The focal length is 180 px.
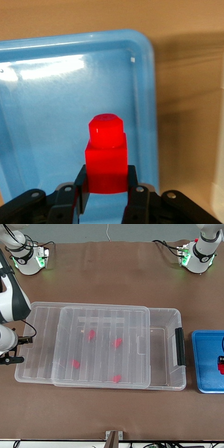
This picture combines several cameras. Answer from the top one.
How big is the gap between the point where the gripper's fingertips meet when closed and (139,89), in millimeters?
161

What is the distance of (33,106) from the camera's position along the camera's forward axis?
11.47 inches

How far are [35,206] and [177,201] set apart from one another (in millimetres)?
82

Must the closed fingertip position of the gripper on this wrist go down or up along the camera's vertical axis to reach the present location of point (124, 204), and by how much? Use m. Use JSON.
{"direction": "down", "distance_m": 0.115}

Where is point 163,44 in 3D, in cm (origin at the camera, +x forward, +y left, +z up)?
(27.5, -7.9, 10.3)

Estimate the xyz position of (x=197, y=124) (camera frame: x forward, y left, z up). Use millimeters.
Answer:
(311, -151, -22)

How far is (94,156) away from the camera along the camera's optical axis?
0.133 meters

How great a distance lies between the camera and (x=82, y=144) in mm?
313

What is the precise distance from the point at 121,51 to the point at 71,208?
23.2 centimetres

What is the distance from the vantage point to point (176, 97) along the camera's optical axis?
297mm

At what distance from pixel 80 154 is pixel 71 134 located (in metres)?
0.039

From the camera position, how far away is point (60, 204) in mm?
98

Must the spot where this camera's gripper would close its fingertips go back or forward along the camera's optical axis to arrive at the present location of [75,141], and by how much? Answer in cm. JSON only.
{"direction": "forward", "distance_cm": 14.7}

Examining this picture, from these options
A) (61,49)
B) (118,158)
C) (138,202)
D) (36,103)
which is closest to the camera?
(138,202)

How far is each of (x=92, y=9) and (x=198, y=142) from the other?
0.280 meters

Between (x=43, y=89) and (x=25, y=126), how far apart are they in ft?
0.228

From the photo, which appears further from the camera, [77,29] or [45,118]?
[45,118]

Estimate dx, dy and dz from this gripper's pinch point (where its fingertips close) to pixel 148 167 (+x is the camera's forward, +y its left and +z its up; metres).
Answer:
(0.139, -0.066, -0.031)

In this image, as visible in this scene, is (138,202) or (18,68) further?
(18,68)

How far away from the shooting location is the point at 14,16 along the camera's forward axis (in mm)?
259

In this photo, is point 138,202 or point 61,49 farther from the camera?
point 61,49

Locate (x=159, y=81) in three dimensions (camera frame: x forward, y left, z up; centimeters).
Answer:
(28.9, -7.6, 4.9)

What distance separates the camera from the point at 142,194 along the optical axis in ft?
0.366

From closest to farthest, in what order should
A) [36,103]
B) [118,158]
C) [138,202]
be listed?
1. [138,202]
2. [118,158]
3. [36,103]

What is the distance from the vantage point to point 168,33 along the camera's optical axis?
271 millimetres

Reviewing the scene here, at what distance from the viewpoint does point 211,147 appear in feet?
1.066

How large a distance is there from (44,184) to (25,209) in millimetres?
257
